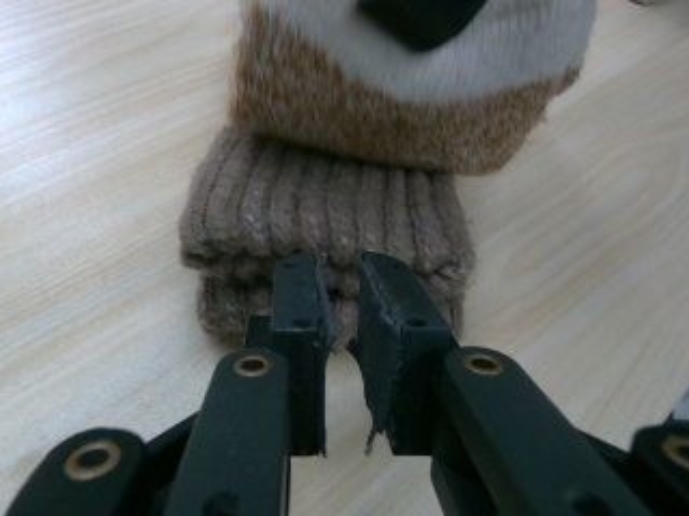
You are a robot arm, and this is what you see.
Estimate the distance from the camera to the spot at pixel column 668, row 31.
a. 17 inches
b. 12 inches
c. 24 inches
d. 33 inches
b. 12 inches
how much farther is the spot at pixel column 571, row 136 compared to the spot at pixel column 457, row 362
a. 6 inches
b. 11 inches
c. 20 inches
a. 6 inches
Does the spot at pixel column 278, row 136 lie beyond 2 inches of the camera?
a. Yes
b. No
a. Yes
